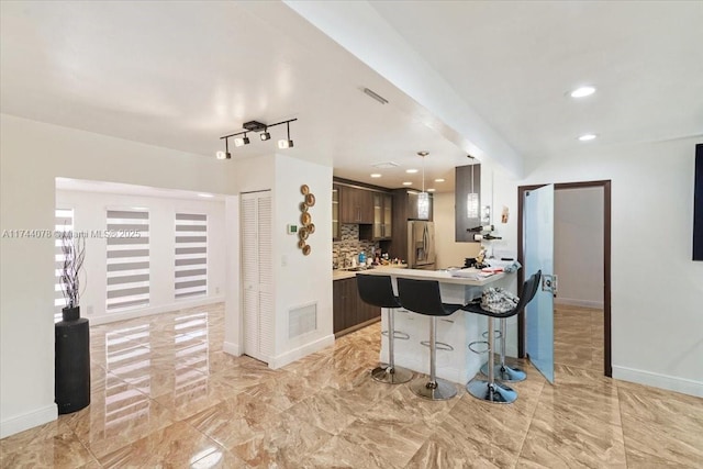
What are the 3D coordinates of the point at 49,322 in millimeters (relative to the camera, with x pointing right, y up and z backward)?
(-2537, -739, -2859)

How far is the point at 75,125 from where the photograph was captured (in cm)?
291

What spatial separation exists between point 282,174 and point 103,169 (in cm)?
175

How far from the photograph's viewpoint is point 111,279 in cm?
613

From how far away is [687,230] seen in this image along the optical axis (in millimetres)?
3336

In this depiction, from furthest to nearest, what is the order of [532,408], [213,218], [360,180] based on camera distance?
1. [213,218]
2. [360,180]
3. [532,408]

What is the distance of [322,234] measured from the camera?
184 inches

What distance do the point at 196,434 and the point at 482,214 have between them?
153 inches

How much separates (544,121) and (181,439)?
3.89 metres

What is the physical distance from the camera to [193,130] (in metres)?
3.04

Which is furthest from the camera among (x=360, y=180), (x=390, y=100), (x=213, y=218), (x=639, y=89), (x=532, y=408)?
(x=213, y=218)

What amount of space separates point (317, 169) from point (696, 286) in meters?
4.26

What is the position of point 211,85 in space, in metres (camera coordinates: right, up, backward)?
(-0.88, 0.94, -2.13)

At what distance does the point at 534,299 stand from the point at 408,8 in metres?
3.59

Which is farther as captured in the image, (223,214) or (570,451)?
(223,214)

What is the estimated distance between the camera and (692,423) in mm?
2781

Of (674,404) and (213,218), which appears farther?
(213,218)

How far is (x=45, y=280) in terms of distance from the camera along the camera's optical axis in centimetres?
283

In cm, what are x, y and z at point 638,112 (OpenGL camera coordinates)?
(229, 97, -271)

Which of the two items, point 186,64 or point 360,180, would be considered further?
point 360,180

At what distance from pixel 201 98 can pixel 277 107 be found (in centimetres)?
51

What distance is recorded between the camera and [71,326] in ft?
9.91

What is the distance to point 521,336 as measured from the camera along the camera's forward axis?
418cm
